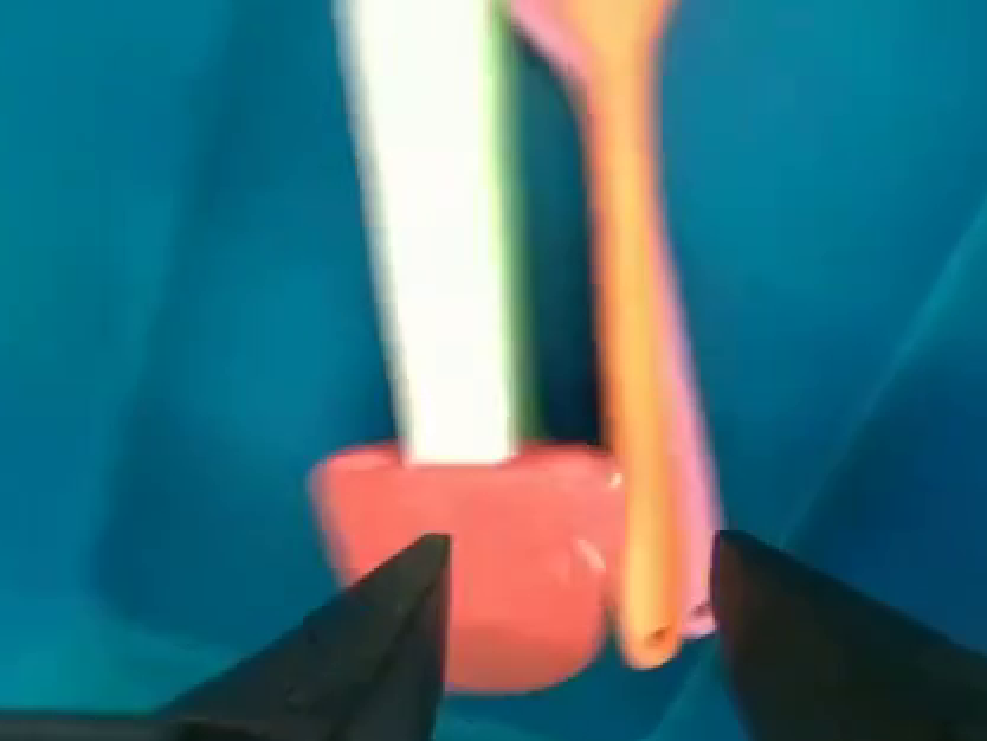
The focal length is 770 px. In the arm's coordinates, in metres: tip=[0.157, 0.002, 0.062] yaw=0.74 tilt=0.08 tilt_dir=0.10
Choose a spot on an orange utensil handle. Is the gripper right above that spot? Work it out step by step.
Orange utensil handle: pixel (618, 140)
Spot straight below the gripper: (541, 395)
Error right in the image ≈ 0.013 m
Error up in the image ≈ 0.053 m
Image right, in the arm's axes = (cos(yaw), sin(yaw)) = (cos(0.74), sin(0.74)) = (0.738, 0.674)
Image up, in the arm's axes = (-sin(yaw), cos(yaw)) = (-0.674, 0.738)
Move = error right * image right + error up * image up = 0.013 * (0.738, 0.674) + 0.053 * (-0.674, 0.738) = (-0.026, 0.048) m
Goal = tip + move = (0.157, 0.002) + (-0.026, 0.048) = (0.131, 0.050) m
Distance to move = sqrt((-0.026)^2 + 0.048^2) = 0.055 m
Lined up (within 0.02 m)? 0.055 >= 0.02, so no
